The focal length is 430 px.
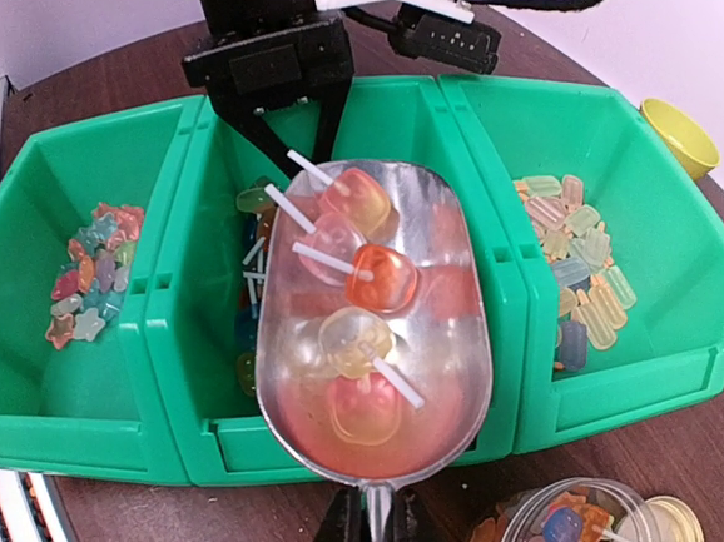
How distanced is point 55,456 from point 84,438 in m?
0.023

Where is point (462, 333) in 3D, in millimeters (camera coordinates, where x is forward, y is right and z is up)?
(107, 26, -16)

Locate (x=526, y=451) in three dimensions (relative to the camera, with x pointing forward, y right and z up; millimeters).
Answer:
(145, 63, -69)

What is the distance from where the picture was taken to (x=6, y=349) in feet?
0.538

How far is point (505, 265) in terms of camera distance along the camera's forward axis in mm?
136

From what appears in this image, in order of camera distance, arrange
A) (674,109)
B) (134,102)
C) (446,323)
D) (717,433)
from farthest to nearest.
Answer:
(674,109), (134,102), (717,433), (446,323)

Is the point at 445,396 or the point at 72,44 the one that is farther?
the point at 72,44

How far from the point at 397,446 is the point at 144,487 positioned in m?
0.171

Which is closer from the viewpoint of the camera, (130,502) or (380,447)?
(380,447)

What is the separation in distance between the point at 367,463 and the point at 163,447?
0.086m

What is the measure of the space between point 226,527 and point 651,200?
28.1 cm

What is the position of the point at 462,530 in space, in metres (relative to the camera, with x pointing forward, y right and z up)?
(0.190, 0.052, -0.135)

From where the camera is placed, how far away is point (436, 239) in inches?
4.86

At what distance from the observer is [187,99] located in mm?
197

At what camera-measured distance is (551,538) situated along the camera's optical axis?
149 mm

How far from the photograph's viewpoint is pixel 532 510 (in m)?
0.157

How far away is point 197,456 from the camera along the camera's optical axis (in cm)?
13.2

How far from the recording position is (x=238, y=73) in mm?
147

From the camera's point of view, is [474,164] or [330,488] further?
[330,488]

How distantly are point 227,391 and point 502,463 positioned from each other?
0.153 m

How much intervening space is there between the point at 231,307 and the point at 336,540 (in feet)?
0.445

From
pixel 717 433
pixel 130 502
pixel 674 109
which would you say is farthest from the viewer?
pixel 674 109

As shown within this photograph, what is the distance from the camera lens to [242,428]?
133 millimetres
